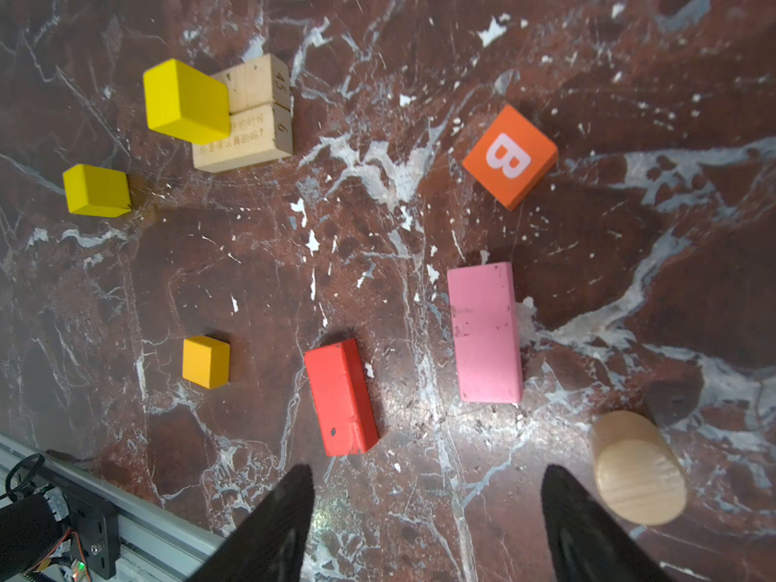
(1) If the placed yellow cube at (204, 350) stays put, which way does the cylinder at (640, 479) go to reach it, right or left?
Solution: Left.
(2) Which vertical direction in the frame gets the cylinder over to the placed yellow cube at (204, 350)?
Solution: Up.
(3) Taking the cylinder as the fixed target, in which direction, right or left, must the pink brick at (482, 299) travel within the frame?
Solution: Right.
(4) is the placed yellow cube at (204, 350) more than 7.3 cm across
Return a boolean.
Solution: False
(5) Which way does the pink brick at (482, 299) have to go in the picture to reach the cylinder? Up or down?
Solution: Down.
(6) Is the pink brick at (482, 299) thinner than 4 cm in width? Return a boolean.
Solution: True
(7) To get to the placed yellow cube at (204, 350), which way along the depth axis does the pink brick at (482, 299) move, closer to the camera or farther from it?
Solution: Farther.
